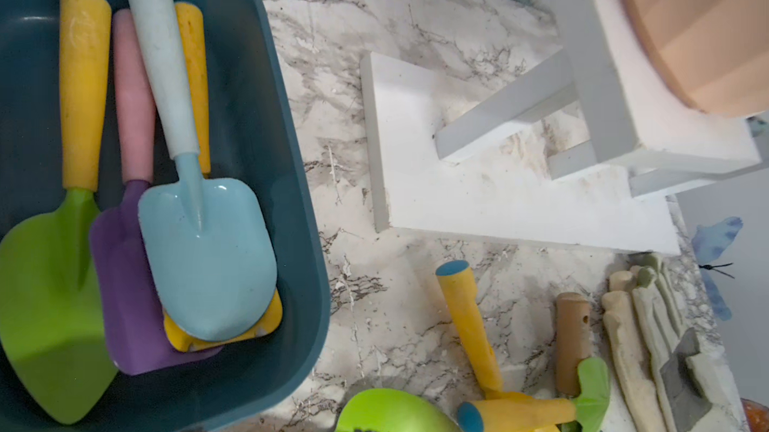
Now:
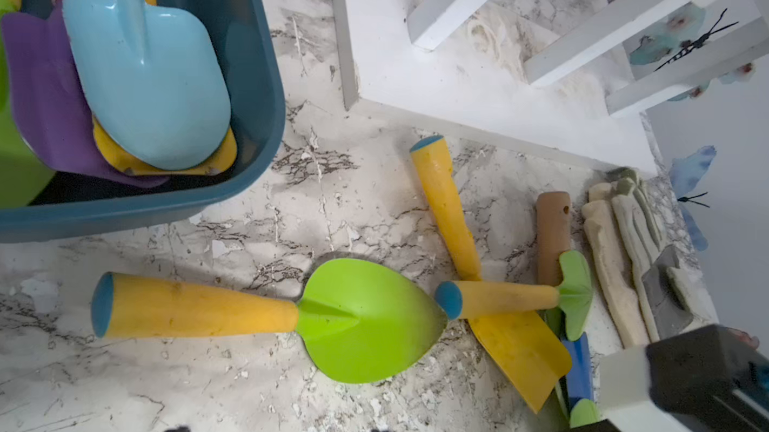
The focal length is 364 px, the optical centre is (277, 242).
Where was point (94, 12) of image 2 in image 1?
[162, 200]
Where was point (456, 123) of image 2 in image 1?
[481, 235]
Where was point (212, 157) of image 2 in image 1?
[260, 320]
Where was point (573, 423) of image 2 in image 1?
out of view
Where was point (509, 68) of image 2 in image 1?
[533, 167]
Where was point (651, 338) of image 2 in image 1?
[667, 429]
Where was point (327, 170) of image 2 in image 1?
[358, 296]
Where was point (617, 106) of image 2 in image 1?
[642, 190]
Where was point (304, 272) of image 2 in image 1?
[337, 402]
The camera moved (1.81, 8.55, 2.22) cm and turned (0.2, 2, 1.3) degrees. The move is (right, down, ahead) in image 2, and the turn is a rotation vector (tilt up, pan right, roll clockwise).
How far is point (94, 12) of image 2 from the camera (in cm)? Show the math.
Same point in image 1: (162, 200)
Lens distortion: small, but non-square pixels can throw off triangulation
Estimated depth ≈ 17.6 cm
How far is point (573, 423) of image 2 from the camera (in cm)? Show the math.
Same point in image 1: out of view, so can't triangulate
Estimated depth ≈ 27.6 cm
